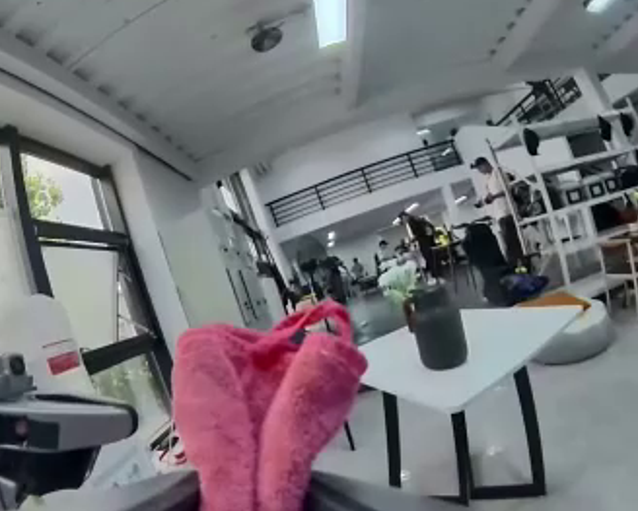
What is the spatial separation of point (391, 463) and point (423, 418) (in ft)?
2.85

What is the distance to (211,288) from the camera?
6.539 ft

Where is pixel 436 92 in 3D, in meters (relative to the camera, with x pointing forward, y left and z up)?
(3.285, -1.365, 1.859)

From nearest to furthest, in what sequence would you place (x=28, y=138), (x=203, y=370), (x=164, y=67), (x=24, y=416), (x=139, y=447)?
(x=203, y=370), (x=24, y=416), (x=139, y=447), (x=28, y=138), (x=164, y=67)

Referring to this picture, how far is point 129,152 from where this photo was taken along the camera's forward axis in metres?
2.09

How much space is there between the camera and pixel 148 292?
2.00m

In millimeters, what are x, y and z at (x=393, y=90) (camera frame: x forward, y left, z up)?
(3258, -870, 1835)

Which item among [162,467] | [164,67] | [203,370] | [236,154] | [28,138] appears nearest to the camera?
[203,370]

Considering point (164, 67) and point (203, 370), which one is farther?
point (164, 67)

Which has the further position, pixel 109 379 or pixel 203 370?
pixel 109 379

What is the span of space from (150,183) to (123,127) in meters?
0.51

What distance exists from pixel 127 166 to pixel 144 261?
828 millimetres

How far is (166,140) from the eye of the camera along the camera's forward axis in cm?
265.1

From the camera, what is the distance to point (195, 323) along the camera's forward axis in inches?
78.01

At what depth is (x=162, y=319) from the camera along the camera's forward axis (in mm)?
1985

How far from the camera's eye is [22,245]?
1.05 m

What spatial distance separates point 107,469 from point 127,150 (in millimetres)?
2326

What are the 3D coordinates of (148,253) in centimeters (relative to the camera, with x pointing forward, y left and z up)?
(202.2, 128.6, 6.1)

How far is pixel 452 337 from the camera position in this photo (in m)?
0.76

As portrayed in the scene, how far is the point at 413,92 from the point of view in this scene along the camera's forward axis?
3.27 meters

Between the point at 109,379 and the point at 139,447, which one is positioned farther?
the point at 109,379

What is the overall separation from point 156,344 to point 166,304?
33.6 centimetres

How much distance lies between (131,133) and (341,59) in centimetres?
193.6
